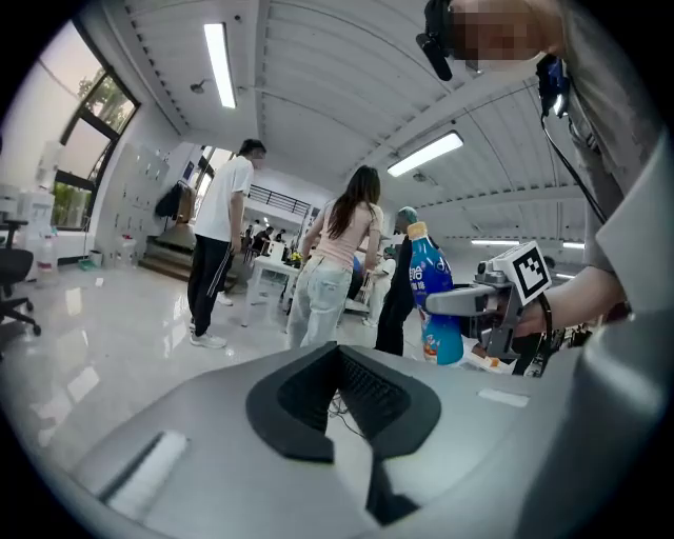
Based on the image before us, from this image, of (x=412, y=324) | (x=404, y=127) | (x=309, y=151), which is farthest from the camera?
(x=412, y=324)

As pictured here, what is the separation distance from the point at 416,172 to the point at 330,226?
8.586 ft

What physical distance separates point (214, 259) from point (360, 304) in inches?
126.65

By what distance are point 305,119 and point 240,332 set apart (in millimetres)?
3019

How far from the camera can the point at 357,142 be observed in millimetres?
2199

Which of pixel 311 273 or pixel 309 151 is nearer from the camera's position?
pixel 311 273

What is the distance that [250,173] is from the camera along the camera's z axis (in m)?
1.045

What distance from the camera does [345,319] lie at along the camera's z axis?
2.905 metres

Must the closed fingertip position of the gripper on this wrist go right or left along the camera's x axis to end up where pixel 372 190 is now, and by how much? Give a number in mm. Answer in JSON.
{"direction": "right", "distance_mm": 208}

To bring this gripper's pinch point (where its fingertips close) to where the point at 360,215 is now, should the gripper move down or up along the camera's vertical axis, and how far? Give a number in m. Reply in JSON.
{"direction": "up", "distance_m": 0.326}

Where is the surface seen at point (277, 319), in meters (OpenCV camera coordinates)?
(-0.800, 0.760, 2.058)

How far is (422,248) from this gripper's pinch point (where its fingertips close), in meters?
0.175

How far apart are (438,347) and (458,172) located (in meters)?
3.078

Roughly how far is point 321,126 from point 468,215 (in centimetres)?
361.0

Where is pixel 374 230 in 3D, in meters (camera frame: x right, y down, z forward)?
(0.219, -0.195, 0.862)

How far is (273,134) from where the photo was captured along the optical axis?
2.343m

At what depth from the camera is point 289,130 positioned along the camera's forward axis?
86.27 inches

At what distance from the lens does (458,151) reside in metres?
1.595

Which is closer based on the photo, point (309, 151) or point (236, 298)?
point (236, 298)

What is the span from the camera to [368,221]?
2.803 ft

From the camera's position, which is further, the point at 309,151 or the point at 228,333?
the point at 309,151

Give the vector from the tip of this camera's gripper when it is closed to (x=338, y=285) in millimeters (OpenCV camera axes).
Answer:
(9, 59, 728)

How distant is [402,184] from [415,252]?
11.560 feet

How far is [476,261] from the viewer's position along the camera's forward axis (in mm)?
4068

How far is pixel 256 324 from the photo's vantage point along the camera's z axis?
67.31 inches

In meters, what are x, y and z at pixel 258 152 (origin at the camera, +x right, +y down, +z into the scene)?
(-0.695, -1.024, 1.177)

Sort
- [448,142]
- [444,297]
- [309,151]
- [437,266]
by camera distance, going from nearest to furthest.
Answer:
[444,297], [437,266], [448,142], [309,151]
